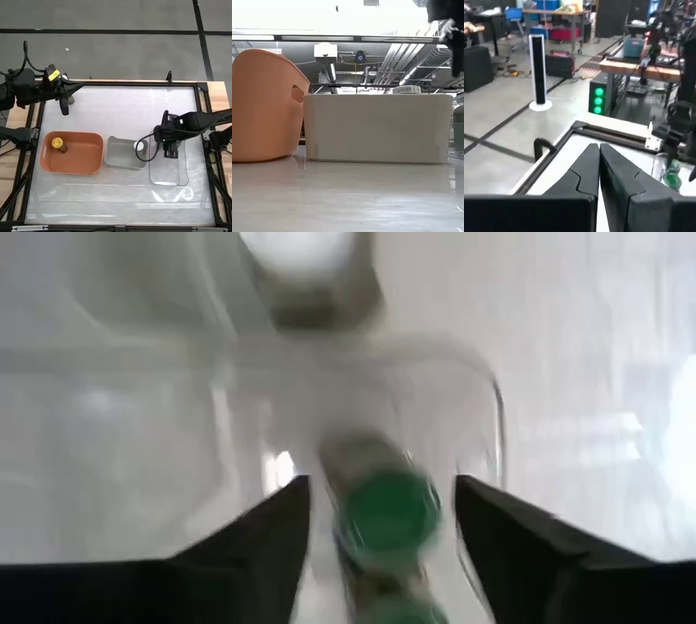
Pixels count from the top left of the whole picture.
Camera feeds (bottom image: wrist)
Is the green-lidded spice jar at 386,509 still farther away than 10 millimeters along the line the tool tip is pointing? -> yes
